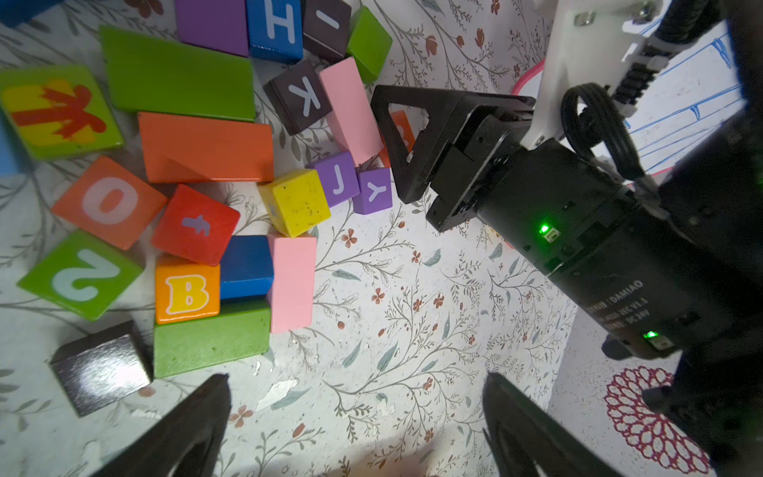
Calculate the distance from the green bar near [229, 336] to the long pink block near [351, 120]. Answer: approx. 0.15 m
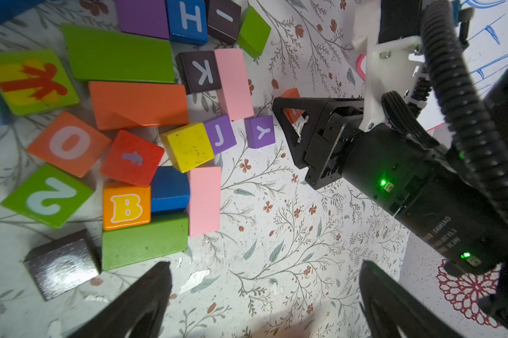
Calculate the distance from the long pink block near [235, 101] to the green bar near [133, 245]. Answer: approx. 0.14 m
